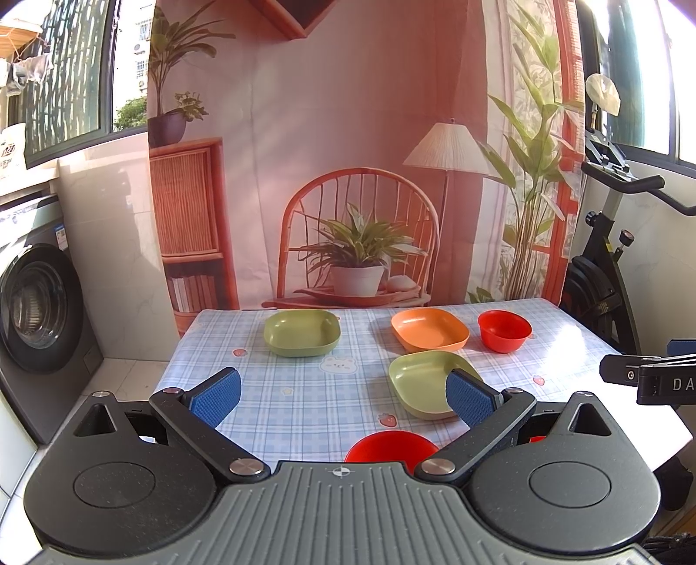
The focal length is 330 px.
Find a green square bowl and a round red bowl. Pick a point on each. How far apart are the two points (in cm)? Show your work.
Green square bowl: at (303, 332), depth ≈ 67.7 cm
Round red bowl: at (409, 448), depth ≈ 36.3 cm
Gap across the image ≈ 19.7 cm
Depth gap = 67.7 − 36.3 = 31.4 cm
Distance = √(gap across the image² + depth gap²) = √(19.7² + 31.4²) = 37.1 cm
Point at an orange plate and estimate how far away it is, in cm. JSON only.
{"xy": [419, 328], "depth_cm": 68.4}
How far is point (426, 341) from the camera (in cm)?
64.7
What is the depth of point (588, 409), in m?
0.07
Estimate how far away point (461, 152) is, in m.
0.74
